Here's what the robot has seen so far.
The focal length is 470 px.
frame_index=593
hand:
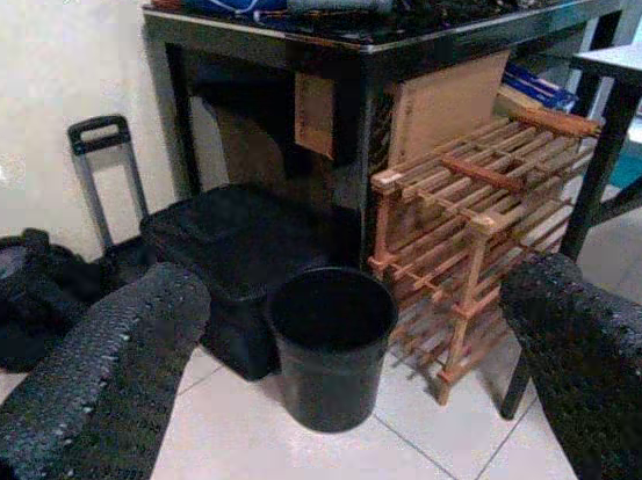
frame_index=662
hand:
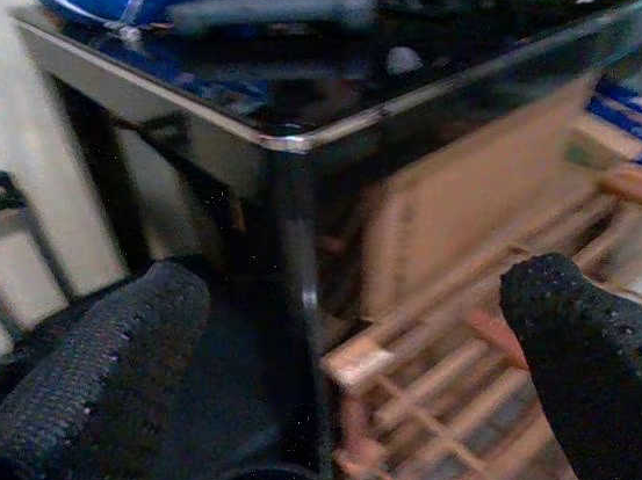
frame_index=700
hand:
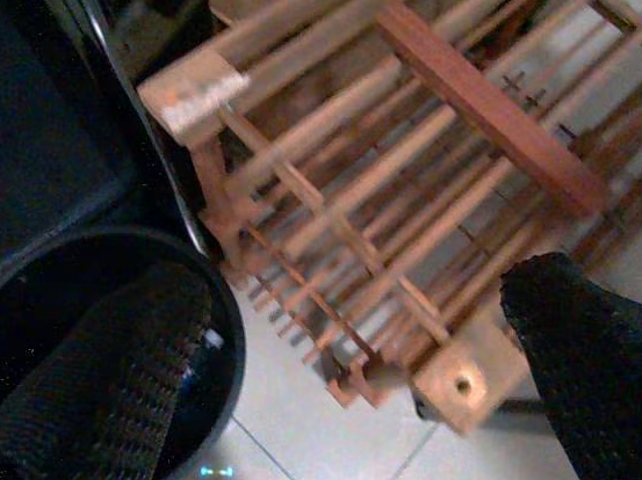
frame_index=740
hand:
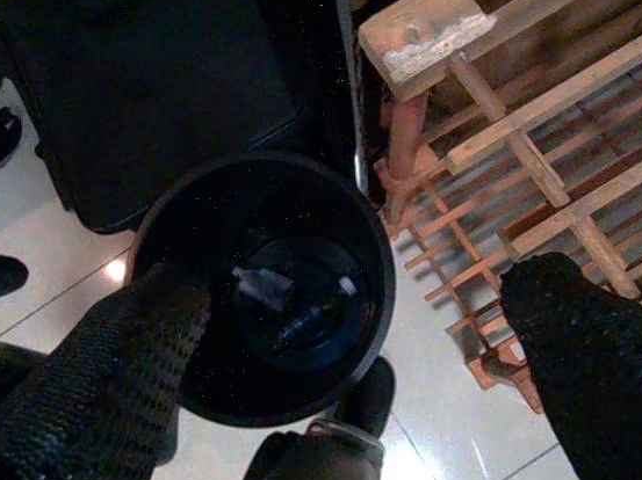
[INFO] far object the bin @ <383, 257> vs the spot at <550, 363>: bin @ <383, 257>
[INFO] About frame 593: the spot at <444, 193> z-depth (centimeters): 78.2
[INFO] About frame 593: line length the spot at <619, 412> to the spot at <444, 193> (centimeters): 73.8
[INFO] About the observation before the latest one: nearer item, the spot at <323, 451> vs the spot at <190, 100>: spot at <190, 100>
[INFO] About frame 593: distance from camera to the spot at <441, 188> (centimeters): 84.1
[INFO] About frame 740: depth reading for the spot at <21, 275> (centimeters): 26.9
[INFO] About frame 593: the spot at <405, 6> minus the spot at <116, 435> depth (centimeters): 87.2
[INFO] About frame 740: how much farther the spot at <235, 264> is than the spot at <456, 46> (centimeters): 37.3
